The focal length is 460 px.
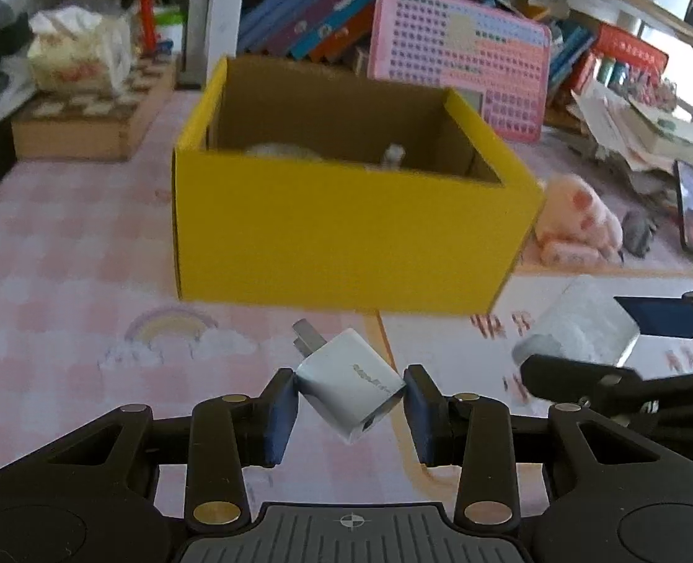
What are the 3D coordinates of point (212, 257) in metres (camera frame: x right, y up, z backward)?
(-0.086, 0.015, -0.290)

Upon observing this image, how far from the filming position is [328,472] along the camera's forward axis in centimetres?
24.0

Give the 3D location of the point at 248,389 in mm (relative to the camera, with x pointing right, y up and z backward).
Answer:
(-59, -65, -271)

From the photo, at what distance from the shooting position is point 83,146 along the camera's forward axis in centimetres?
41.5

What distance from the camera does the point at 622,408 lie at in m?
0.126

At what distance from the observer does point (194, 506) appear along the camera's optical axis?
63 mm

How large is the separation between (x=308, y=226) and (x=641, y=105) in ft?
2.411

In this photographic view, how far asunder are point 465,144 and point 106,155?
35.8 centimetres

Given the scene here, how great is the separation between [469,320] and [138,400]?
246mm

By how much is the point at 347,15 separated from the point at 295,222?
0.525 m

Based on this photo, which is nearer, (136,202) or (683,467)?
(683,467)

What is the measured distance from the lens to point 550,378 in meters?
0.162

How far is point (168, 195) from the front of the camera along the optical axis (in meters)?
0.406

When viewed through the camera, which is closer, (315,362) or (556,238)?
(315,362)

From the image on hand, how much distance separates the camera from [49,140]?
0.402m

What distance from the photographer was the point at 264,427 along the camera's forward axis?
0.102 metres

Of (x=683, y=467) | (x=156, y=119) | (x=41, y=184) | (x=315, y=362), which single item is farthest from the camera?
(x=156, y=119)

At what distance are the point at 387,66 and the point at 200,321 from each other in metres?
0.493

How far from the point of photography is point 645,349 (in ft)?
1.206

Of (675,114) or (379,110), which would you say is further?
(675,114)

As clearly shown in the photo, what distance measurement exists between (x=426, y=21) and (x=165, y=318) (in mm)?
574

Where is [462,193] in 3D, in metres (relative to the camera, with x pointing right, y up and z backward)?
(0.071, 0.054, -0.276)

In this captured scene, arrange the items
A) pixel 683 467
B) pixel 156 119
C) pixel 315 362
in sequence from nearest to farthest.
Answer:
pixel 683 467
pixel 315 362
pixel 156 119
